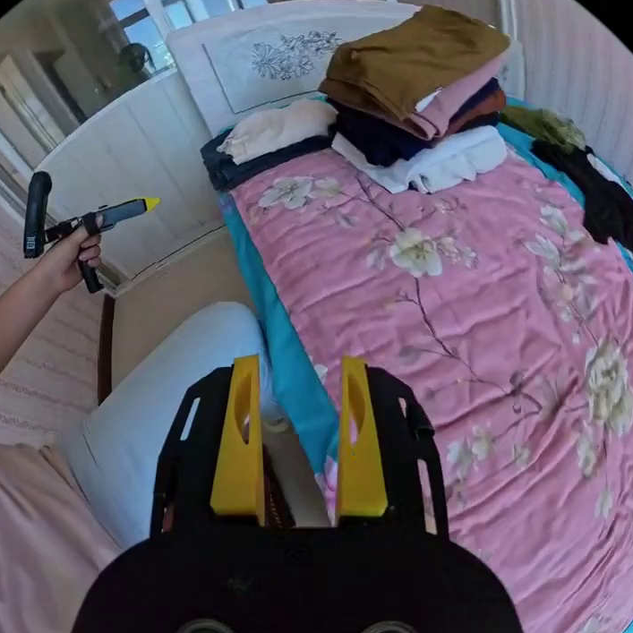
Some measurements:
Q: Estimate the distance between the camera and point (482, 323). [centimetres] Tell me briefly.
A: It's about 34.8 cm away.
Q: Based on this photo, what's the distance between point (515, 370) and point (209, 448)? [centimetres] Tell me briefly.
A: Best guess: 40.8 cm.
Q: Compare the depth of point (209, 448) and point (388, 541); which is closer to the camera? Tell me briefly.
A: It looks like point (388, 541) is nearer.
Q: How far away from the viewer does point (465, 481) sit? [centimetres] Tell me briefly.
A: 24.1 cm from the camera.
Q: Between point (397, 489) and point (515, 370), which is further from where the shot was taken? Tell me briefly.
A: The farther one is point (515, 370).
Q: Distance of point (457, 373) from camera < 20 cm? True or false?
A: False.
